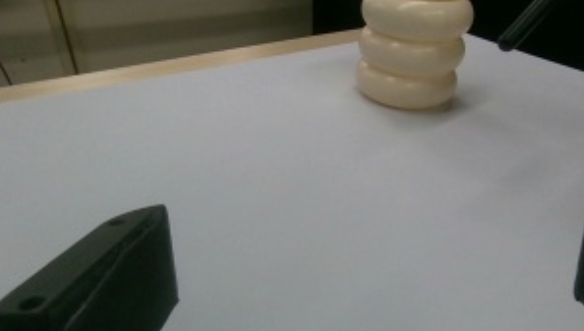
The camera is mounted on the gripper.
From the lens, point (113, 60) is about 153.6cm away.
The depth of point (58, 113) is 38.1cm.
The distance of point (301, 74) from point (325, 14) is about 114.1cm.
Seen from the camera, point (398, 224) lies at a depth of 26.6cm.
From where the picture was taken, point (28, 306) is about 6.3cm away.
The front-to-back separation from point (424, 102) back to point (325, 14) is 113.2cm.
Along the camera's viewing axis, point (301, 74) is 48.3cm out.
The distance from point (58, 113) to point (398, 224) is 29.7cm.
